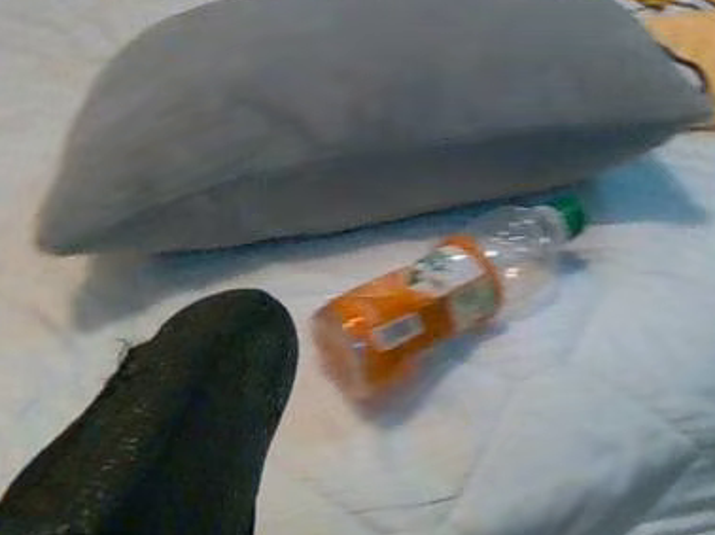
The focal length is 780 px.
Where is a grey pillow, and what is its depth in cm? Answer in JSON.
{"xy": [381, 93], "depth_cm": 44.1}
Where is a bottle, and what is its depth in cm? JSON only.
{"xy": [373, 331], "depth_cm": 36.4}
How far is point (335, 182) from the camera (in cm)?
44.9
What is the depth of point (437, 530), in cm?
36.6
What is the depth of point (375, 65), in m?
0.45
